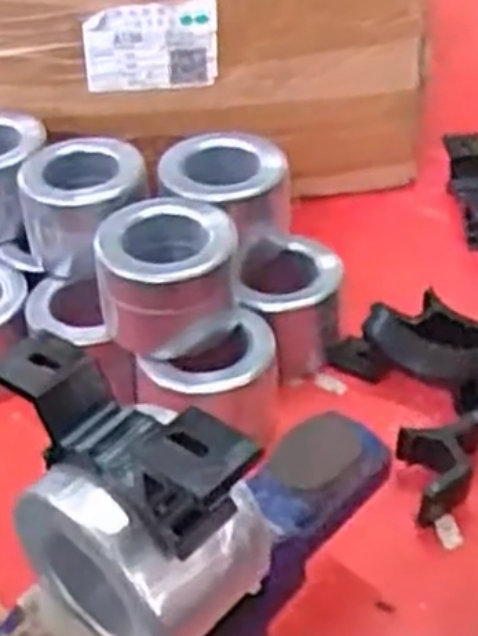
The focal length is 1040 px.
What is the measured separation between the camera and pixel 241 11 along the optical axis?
0.62 m

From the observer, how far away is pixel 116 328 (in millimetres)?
562

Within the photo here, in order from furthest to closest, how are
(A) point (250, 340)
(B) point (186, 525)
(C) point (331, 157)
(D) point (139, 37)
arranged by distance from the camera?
(C) point (331, 157), (D) point (139, 37), (A) point (250, 340), (B) point (186, 525)

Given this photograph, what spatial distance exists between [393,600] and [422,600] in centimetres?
1.2

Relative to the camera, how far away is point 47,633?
1.164ft

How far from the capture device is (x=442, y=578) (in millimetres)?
482

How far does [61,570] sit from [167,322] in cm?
22.6

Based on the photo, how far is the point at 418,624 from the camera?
465mm

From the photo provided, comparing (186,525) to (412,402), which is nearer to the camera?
(186,525)

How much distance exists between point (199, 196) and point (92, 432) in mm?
246

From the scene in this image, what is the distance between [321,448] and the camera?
0.44 m

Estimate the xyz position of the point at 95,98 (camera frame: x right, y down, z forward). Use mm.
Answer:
(-91, -140, 649)

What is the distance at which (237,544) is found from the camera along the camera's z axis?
0.34 meters

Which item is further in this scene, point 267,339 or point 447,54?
point 447,54

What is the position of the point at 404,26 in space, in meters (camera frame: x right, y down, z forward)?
(0.103, -0.182, 0.641)

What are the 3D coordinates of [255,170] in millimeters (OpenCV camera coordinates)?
(9, -82, 569)

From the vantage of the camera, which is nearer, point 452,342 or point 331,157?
point 452,342

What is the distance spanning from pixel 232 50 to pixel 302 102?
0.07 meters

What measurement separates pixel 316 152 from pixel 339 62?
0.07m

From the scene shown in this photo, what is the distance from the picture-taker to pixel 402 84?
67.1cm

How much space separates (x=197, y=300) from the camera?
1.806 ft

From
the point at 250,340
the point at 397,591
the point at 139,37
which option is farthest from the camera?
the point at 139,37
